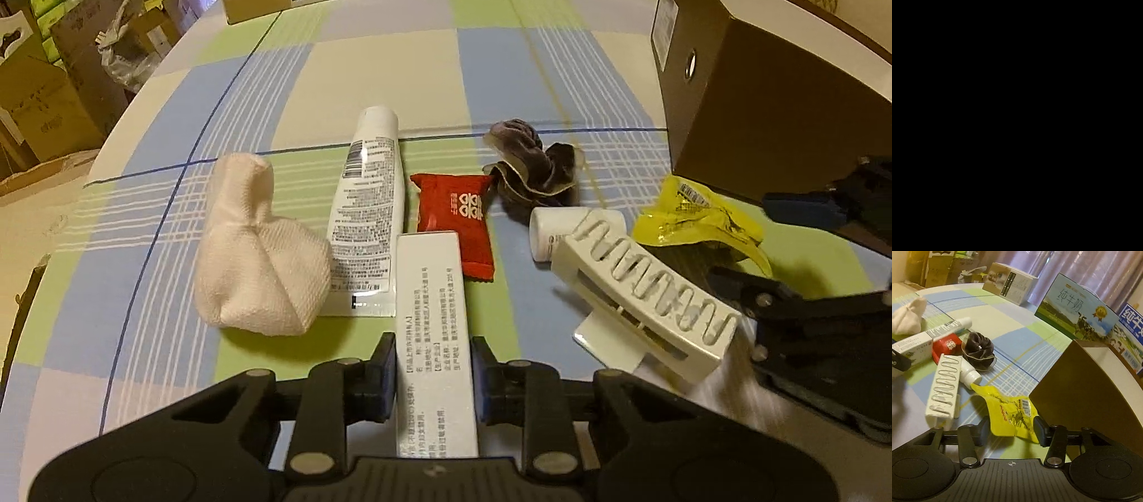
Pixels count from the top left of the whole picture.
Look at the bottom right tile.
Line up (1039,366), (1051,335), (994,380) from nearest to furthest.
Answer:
(994,380) < (1039,366) < (1051,335)

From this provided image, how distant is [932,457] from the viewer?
0.050 meters

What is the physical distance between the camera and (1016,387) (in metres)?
0.237

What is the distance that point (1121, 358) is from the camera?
301 millimetres

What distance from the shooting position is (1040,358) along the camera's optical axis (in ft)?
1.081

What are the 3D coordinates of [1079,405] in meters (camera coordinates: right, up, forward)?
(0.077, -0.035, 0.164)

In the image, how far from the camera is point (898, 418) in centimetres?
11.8

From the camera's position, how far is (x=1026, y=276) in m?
0.448

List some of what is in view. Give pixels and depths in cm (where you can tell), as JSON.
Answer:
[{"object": "blue carton", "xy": [1135, 337]}, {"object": "big brown box", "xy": [1089, 405], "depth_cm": 15.4}, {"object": "yellow packet", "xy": [1010, 409], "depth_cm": 16.5}]

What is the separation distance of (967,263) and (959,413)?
132.4cm

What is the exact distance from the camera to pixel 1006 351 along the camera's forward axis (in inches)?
11.48

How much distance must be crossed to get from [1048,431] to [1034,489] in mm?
54

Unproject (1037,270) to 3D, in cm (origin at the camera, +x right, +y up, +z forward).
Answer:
(21.4, 107.9, 116.8)

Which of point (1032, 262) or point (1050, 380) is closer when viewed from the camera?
point (1050, 380)

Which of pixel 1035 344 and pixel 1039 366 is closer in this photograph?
pixel 1039 366

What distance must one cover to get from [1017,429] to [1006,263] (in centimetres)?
171.2

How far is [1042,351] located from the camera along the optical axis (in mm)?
356

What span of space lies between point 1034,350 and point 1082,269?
1.327 metres
